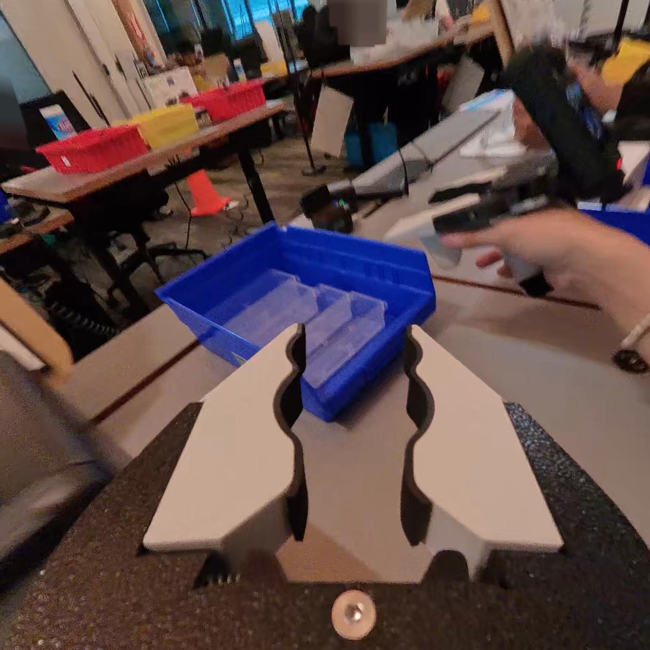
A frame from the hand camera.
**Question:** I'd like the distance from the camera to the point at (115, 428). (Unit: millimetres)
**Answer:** It's 467 millimetres away.

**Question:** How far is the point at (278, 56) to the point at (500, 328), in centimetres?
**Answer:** It comes to 581.1 centimetres.

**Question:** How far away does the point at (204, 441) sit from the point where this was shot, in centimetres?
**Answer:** The depth is 8.3 centimetres.

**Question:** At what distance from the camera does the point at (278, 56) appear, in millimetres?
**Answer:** Maybe 5122 millimetres.

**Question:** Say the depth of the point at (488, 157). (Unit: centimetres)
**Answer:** 91.8 centimetres from the camera.

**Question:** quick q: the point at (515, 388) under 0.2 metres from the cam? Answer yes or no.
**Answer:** No.

